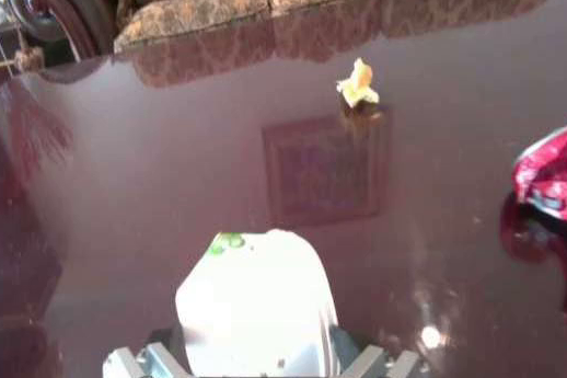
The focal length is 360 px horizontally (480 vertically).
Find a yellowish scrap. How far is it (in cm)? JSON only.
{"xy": [356, 89], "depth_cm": 47.2}
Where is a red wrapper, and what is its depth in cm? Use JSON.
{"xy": [548, 168], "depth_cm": 29.4}
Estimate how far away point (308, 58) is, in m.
0.61
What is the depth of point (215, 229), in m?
0.37
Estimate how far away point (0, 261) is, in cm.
40.1
